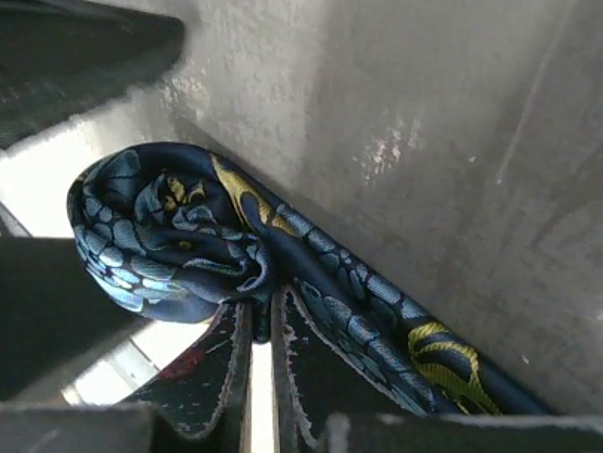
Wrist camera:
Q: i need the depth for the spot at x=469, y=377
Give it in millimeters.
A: Around 112 millimeters
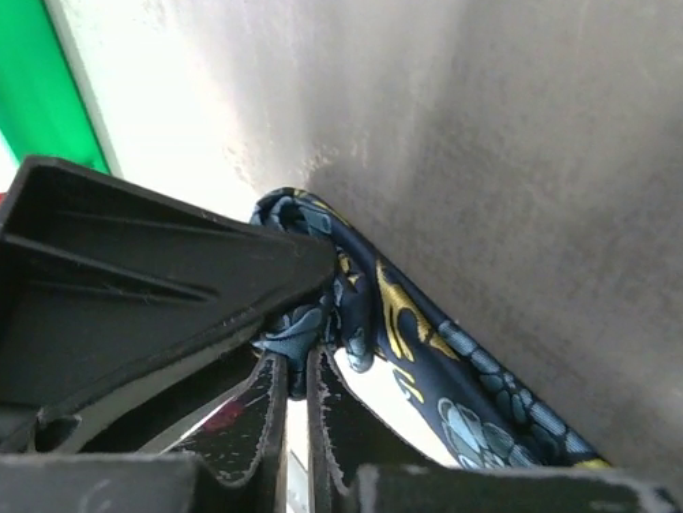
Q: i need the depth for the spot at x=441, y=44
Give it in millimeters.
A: Around 93 millimeters
